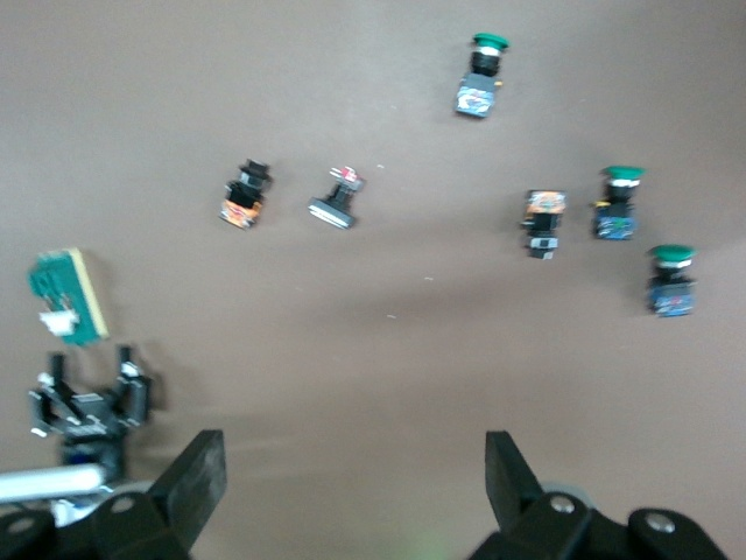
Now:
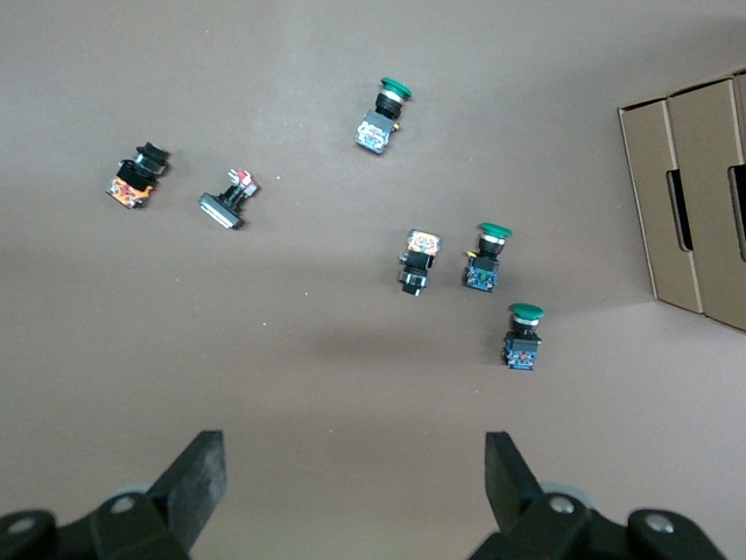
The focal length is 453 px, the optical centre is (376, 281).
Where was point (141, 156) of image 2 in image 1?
[244, 174]
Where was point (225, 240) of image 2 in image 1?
[339, 240]
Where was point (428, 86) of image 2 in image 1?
[524, 31]
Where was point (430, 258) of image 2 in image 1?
[555, 216]
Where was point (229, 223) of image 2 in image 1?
[340, 222]
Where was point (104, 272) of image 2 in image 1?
[230, 294]
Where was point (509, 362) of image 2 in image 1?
[659, 310]
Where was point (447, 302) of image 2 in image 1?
[579, 260]
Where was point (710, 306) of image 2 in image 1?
out of view
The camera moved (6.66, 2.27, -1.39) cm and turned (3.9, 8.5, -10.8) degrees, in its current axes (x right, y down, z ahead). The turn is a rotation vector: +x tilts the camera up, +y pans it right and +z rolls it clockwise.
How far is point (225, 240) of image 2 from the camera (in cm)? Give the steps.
In image 1: (339, 240)
Lens distortion: small
Without the rotation = (339, 240) rotated by (-3.9, -8.5, 10.8) degrees = (276, 258)
Parallax in x = 276 - 225 = 51 px
Pixels from centre = 276 - 376 = -100 px
Depth = (focal length * move right - pixels from centre * move ahead) / parallax = (453 * 6.66 - (-100) * (-1.39)) / 51 = (3016.98 - 139) / 51 = 2877.98 / 51 = 56.4 cm
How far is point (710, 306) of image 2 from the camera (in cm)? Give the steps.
In image 1: out of view, so can't triangulate
Depth by eye ~ 47.1 cm
